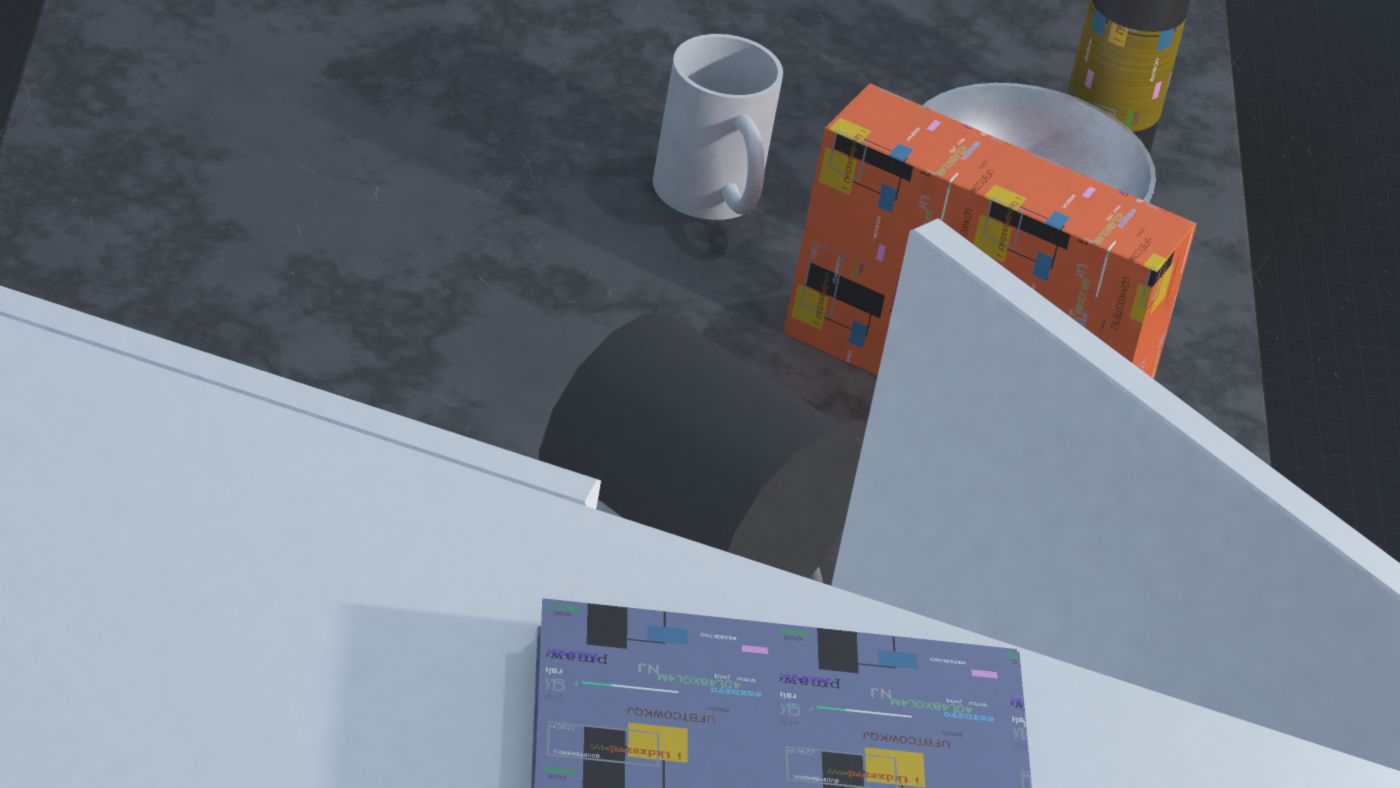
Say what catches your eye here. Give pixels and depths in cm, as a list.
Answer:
- mug (717, 126): 247.4 cm

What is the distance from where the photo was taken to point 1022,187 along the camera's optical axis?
7.638ft

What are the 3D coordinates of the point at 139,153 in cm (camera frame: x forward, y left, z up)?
(248.4, 33.4, 14.3)

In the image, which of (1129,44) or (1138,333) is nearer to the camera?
(1138,333)

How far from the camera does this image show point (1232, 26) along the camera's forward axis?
398.9 centimetres

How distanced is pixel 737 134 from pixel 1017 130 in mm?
194

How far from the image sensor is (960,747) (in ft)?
4.056

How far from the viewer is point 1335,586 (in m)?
1.360

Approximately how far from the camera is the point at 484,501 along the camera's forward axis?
1311 mm

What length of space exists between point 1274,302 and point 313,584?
2.465m

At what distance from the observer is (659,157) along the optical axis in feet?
8.263

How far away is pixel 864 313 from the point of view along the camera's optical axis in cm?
240.1

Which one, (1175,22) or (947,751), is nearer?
(947,751)

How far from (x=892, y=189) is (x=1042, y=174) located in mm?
84

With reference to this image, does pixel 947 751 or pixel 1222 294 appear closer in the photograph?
pixel 947 751

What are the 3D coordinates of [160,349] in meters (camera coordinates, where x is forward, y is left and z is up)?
(1.345, 0.174, 0.014)

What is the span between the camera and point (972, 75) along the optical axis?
267.9 cm

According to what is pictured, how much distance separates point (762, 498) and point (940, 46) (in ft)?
3.145
